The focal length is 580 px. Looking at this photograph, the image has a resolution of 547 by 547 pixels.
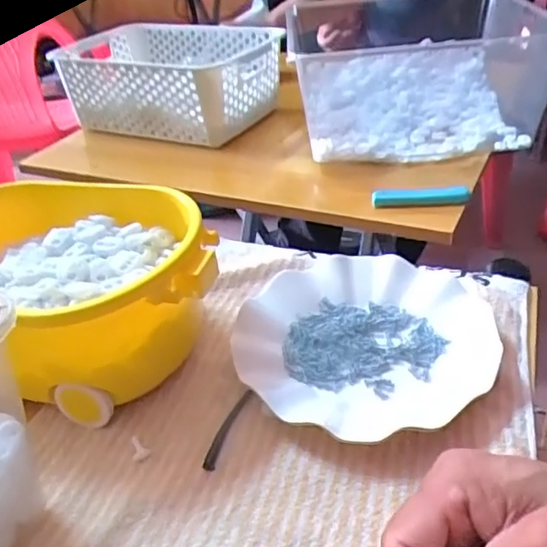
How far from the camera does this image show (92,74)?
789 millimetres

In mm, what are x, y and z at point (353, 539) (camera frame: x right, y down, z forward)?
(43, 143, 314)

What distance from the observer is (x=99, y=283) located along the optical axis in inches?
15.94

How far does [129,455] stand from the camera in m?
0.366

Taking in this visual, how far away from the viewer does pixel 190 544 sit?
31.9cm

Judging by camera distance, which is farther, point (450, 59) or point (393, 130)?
point (450, 59)

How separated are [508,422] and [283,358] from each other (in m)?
0.155

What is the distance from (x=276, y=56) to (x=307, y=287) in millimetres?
486

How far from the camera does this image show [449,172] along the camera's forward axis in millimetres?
685

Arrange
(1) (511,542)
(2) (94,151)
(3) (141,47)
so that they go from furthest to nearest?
(3) (141,47), (2) (94,151), (1) (511,542)

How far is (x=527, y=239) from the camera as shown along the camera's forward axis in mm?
1365

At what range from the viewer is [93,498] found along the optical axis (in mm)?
345

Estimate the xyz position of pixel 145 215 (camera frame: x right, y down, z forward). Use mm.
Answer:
(-103, -46, 467)

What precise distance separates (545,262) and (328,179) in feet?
2.883

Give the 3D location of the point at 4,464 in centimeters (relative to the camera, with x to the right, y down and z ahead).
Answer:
(-13.4, 9.6, 29.1)

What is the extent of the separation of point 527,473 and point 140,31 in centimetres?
90.6

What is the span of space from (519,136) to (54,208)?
530 millimetres

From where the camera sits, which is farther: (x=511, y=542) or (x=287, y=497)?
(x=287, y=497)

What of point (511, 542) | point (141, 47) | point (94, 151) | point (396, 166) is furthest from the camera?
point (141, 47)

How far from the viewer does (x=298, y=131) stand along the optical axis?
844 mm

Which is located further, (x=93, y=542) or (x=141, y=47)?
(x=141, y=47)

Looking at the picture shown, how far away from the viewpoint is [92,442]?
1.242 ft

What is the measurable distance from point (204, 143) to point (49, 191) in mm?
351
